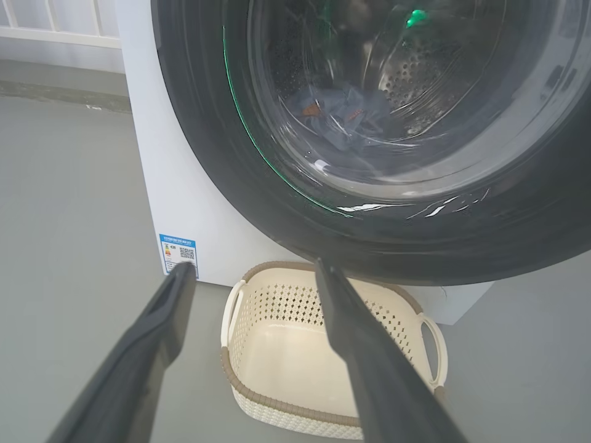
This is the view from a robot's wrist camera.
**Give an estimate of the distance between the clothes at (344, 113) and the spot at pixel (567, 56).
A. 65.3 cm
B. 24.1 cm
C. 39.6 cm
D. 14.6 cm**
B.

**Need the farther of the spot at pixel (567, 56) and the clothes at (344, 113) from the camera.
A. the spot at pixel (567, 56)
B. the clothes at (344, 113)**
B.

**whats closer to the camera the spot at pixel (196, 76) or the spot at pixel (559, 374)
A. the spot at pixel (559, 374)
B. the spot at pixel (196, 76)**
B.

